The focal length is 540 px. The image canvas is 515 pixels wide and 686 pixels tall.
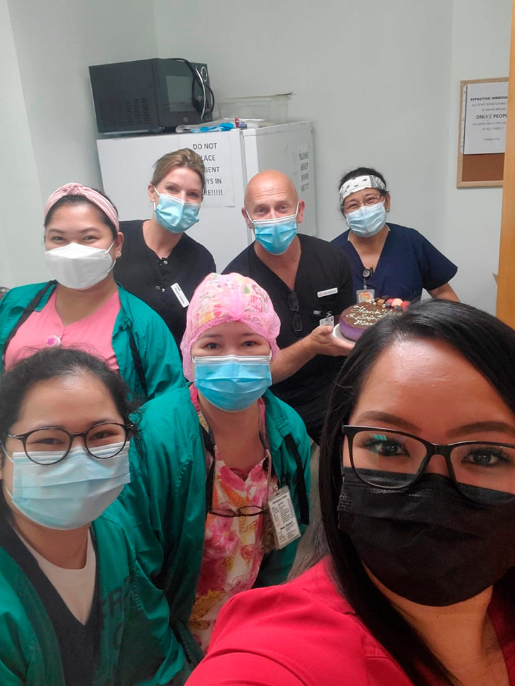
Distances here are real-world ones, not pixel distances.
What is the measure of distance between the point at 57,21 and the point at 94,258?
189cm

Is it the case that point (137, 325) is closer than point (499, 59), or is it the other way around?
point (137, 325)

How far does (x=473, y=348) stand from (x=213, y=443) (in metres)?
0.76

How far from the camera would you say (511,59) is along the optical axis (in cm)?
176

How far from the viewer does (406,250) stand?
236 cm

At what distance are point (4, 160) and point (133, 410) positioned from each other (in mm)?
2166

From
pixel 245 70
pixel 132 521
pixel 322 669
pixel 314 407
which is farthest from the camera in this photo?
pixel 245 70

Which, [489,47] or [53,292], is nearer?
[53,292]

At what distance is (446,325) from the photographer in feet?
2.52

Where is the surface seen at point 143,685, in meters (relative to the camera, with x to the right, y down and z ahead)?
(-0.24, 0.71, 1.11)

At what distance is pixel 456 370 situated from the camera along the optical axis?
730mm

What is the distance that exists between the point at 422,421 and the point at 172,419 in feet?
2.39

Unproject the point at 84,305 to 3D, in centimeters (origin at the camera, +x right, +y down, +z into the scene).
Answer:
(-52, -11, 161)

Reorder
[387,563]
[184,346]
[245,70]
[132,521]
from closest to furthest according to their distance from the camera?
1. [387,563]
2. [132,521]
3. [184,346]
4. [245,70]

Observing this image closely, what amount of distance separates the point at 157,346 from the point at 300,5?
2715mm

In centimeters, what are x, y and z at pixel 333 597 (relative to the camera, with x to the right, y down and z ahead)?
(10, 35, 73)

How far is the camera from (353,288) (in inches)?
87.7

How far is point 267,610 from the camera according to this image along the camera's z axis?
71cm

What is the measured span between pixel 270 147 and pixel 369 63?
0.89 meters

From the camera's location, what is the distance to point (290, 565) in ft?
4.91

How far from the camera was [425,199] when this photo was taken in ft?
11.0

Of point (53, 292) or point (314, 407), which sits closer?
point (53, 292)

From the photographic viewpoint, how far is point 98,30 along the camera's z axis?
306cm
